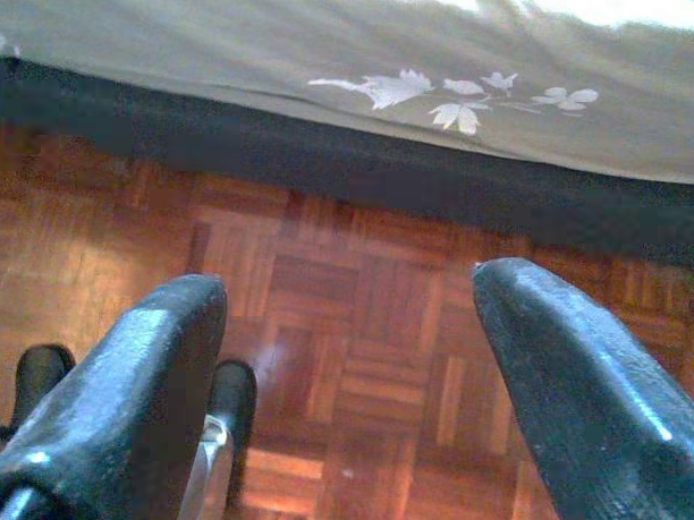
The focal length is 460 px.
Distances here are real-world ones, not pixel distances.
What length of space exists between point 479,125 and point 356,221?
299 mm

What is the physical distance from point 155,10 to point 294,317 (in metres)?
0.440

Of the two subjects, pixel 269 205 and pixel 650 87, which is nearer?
pixel 650 87

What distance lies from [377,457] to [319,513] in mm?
112

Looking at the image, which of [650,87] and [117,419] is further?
[650,87]

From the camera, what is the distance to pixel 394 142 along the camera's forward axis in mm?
463

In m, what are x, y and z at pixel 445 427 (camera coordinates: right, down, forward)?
(0.144, 0.247, 0.667)

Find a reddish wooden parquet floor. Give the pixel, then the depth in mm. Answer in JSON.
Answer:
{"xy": [350, 365], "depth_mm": 670}

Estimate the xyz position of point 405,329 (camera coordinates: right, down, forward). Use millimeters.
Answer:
(87, 104, 681)

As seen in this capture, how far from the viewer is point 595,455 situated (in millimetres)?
62

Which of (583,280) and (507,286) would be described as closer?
(507,286)

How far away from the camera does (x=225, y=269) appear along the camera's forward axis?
2.223ft

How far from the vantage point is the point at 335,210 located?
693mm

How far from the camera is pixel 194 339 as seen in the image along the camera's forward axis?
7.7 cm

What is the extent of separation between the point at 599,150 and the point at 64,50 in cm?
49.3

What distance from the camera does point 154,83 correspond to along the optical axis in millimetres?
425

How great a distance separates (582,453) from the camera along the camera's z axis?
2.54 inches

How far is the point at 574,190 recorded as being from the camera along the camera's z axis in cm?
46.8
